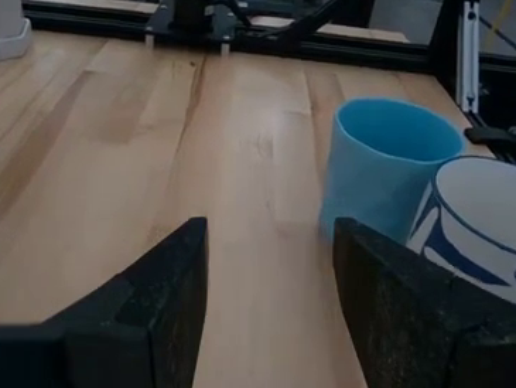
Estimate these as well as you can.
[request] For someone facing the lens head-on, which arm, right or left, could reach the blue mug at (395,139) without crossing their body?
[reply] Left
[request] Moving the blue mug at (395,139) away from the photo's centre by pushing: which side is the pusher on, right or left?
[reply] Left
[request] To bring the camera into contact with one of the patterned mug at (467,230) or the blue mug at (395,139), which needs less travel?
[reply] The patterned mug
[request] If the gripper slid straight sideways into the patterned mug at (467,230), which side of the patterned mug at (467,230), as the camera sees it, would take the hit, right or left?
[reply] Left
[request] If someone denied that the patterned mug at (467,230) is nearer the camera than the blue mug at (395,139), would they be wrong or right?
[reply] Wrong
